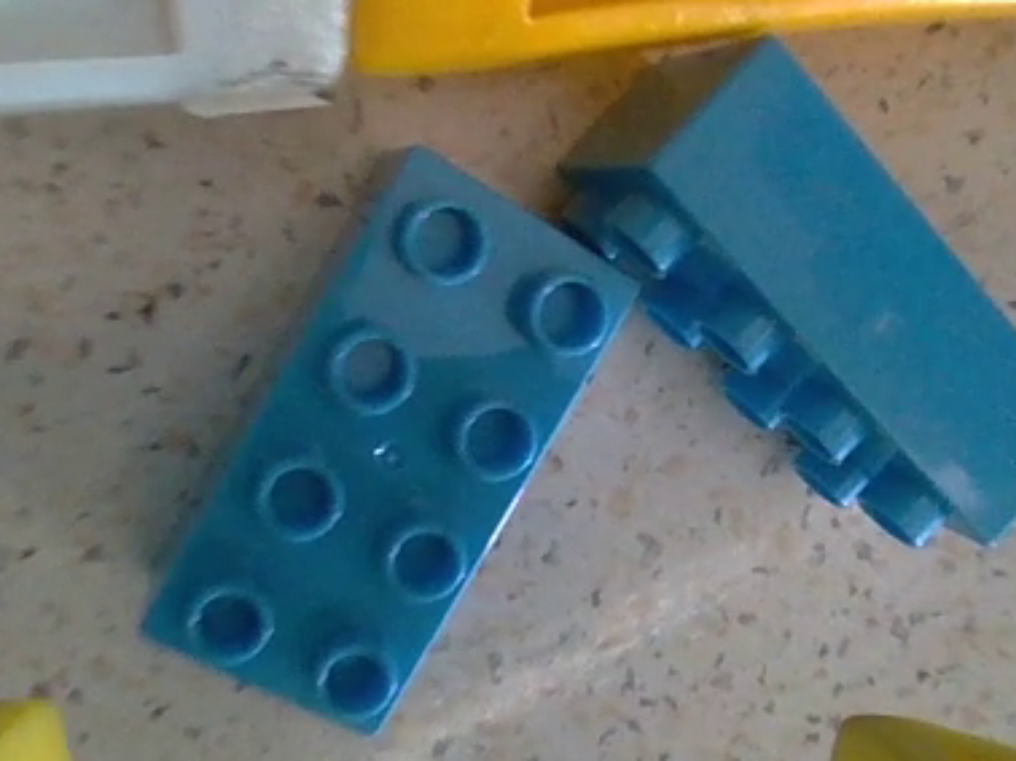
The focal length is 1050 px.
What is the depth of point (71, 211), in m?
0.126
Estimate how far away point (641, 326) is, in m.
0.142
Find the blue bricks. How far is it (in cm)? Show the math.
Location: (380, 466)
Edge pixels: (262, 689), (522, 209)
Span in the image = sqrt((522 - 262)^2 + (689 - 209)^2) = 546 px
True span: about 6.2 cm
Distance = focal length * true span / span in the image = 1050 * 6.2 / 546 = 11.9 cm
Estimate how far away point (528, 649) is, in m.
0.148
